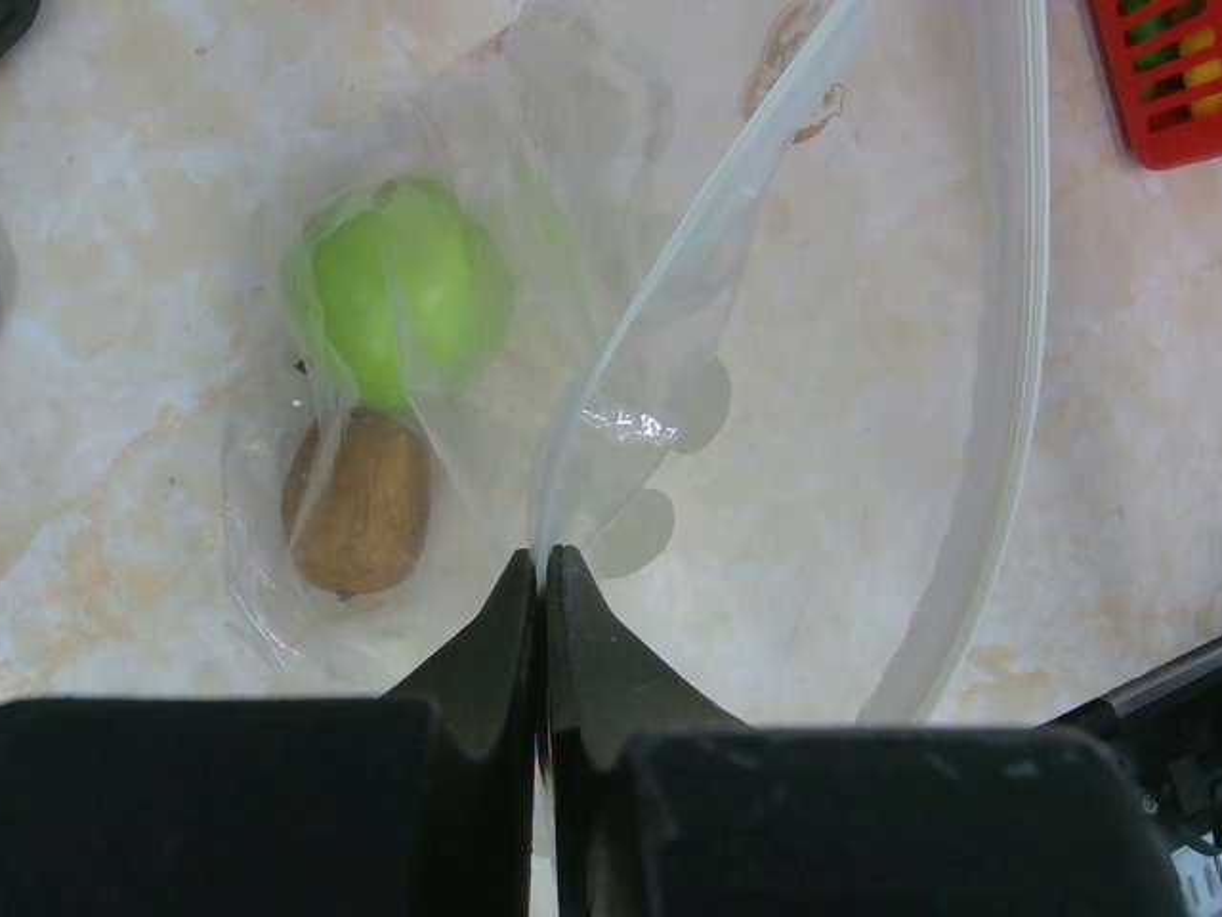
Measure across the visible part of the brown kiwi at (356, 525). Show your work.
Real size ≈ 6.6 cm
Endpoints: (356, 409), (356, 593)
Size in the image = 593 - 409 = 184 px
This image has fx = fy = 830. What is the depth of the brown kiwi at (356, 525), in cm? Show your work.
Distance from the camera = focal length × real size / size in the image = 830 × 6.6 / 184 = 29.8 cm
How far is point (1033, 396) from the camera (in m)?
0.407
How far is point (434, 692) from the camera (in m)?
0.083
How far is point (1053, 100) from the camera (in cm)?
41.3
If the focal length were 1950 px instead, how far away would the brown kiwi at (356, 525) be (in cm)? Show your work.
Distance from the camera = focal length × real size / size in the image = 1950 × 6.6 / 184 = 69.9 cm
